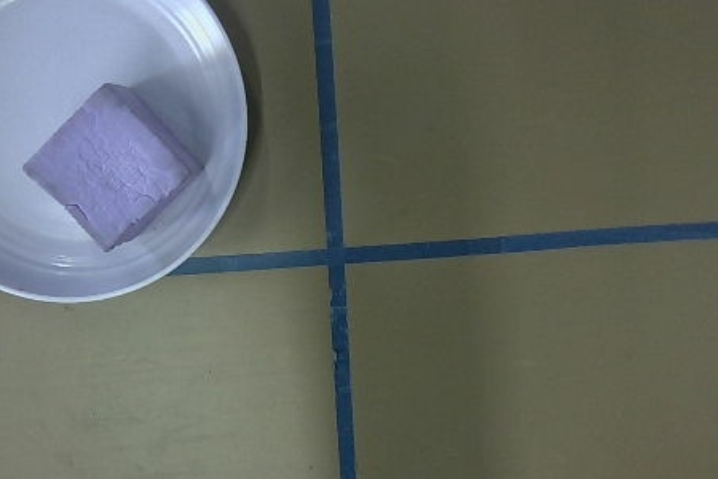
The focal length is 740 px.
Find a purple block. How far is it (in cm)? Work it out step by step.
Position in the image: (110, 166)
Edge pixels: (67, 120), (159, 211)
Size in pixels = sqrt((159 - 67)^2 + (211 - 120)^2) = 129 px
True size ≈ 6.1 cm
Distance = focal length * true size / size in pixels = 740 * 6.1 / 129 = 35.0 cm
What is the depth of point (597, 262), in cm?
43.1
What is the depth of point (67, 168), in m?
0.356
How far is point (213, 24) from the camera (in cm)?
38.7
